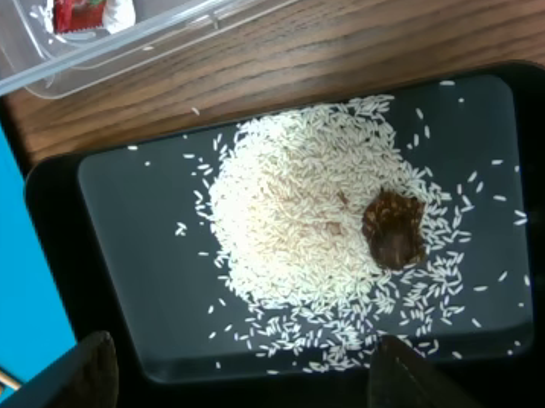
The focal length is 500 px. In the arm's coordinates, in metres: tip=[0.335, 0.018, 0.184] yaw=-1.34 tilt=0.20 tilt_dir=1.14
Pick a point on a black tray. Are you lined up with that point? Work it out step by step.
Black tray: at (139, 285)
Going straight down, the gripper lands at: (295, 141)
Gap right in the picture: about -0.096 m
Gap up in the picture: about -0.100 m
Picture right, in the arm's axes = (cos(yaw), sin(yaw)) = (cos(-1.34), sin(-1.34)) = (0.229, -0.973)
Picture up, in the arm's axes = (-sin(yaw), cos(yaw)) = (0.973, 0.229)
Move = gap right * picture right + gap up * picture up = -0.096 * (0.229, -0.973) + (-0.100) * (0.973, 0.229) = (-0.119, 0.071) m
Goal = tip + move = (0.335, 0.018) + (-0.119, 0.071) = (0.216, 0.089) m
Length of the move = sqrt((-0.119)^2 + 0.071^2) = 0.139 m
Lined up (within 0.02 m)? 0.139 >= 0.02, so no
